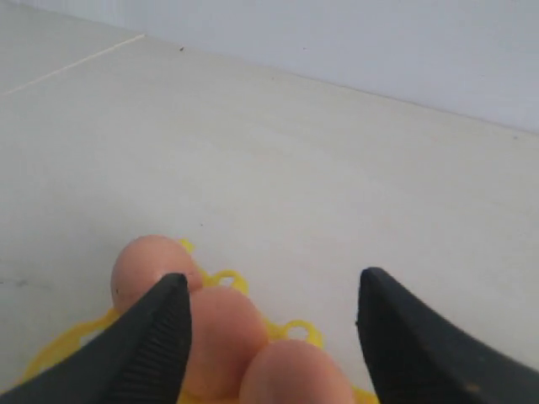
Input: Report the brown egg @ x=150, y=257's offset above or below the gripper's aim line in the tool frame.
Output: It's 0.027 m down.
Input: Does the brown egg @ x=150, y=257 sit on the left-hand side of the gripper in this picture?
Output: yep
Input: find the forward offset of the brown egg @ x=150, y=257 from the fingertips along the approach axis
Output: Estimated 0.074 m.
